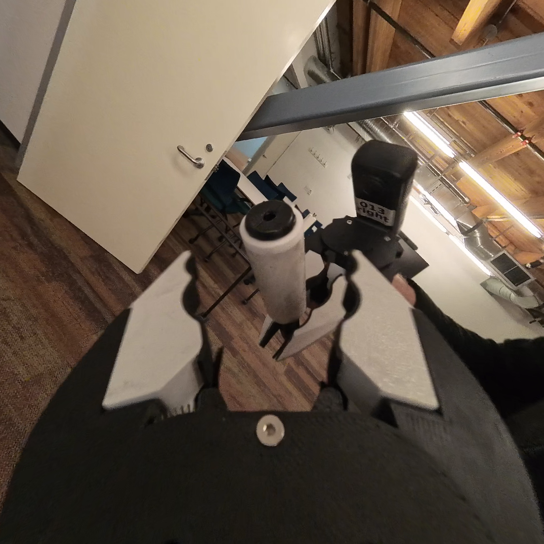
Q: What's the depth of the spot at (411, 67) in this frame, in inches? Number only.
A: 39.9
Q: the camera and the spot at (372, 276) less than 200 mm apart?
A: Yes
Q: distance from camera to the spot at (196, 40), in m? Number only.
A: 1.058
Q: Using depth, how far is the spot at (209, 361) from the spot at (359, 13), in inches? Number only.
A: 181.3
